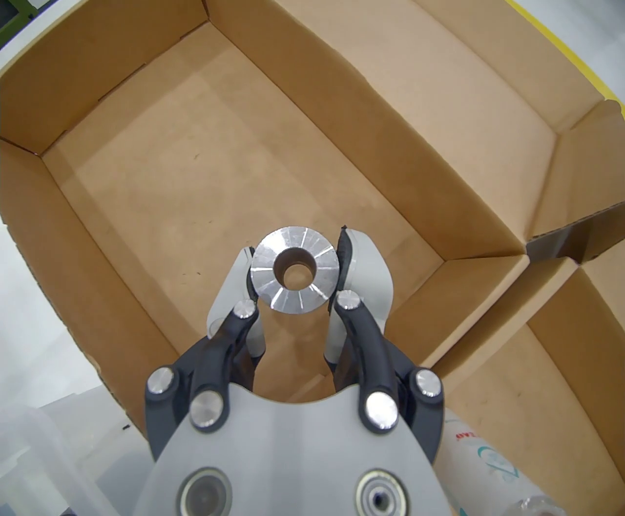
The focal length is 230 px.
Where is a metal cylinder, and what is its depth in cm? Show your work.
Location: (270, 289)
Edge pixels: (250, 270), (339, 270)
Apparent span = 339 - 250 = 89 px
Real span ≈ 4.0 cm
Distance from the camera = focal length * real span / apparent span = 230 * 4.0 / 89 = 10.3 cm
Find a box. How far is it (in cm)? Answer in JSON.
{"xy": [166, 163], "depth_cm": 19.0}
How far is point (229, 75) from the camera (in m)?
0.197
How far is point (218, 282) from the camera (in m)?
0.179
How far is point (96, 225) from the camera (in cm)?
18.6
